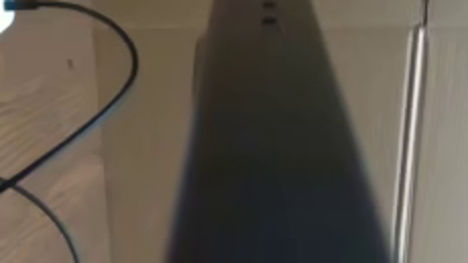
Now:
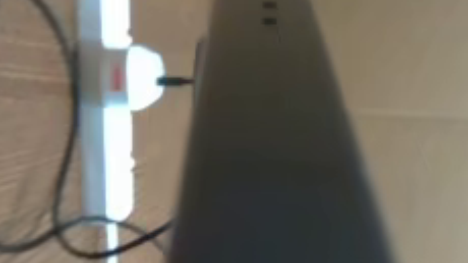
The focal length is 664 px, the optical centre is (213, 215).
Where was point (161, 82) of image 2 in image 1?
[11, 6]
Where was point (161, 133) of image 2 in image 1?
[36, 61]
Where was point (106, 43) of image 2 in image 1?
out of view
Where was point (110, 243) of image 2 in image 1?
out of view
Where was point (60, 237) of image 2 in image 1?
out of view
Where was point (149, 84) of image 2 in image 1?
out of view
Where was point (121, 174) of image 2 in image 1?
out of view
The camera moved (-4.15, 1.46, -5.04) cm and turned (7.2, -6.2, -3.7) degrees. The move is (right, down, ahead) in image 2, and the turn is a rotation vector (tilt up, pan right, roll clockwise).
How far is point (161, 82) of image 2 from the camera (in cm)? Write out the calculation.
Match in image 1: (11, 6)
Lens distortion: small
With the camera's turn undone = (11, 6) rotated by (-7.2, 6.2, 3.7) degrees = (103, 89)
Shift in x = 103 - 161 = -58 px
Pixels from centre = 103 - 213 = -110 px
Depth = (focal length * move right - pixels from centre * move ahead) / shift = (664 * (-4.15) - (-110) * (-5.04)) / (-58) = (-2755.6 - 554.4) / (-58) = -3310 / (-58) = 57.1 cm
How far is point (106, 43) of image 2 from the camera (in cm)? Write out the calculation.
Match in image 1: out of view, so can't triangulate
Estimated depth ≈ 53.9 cm
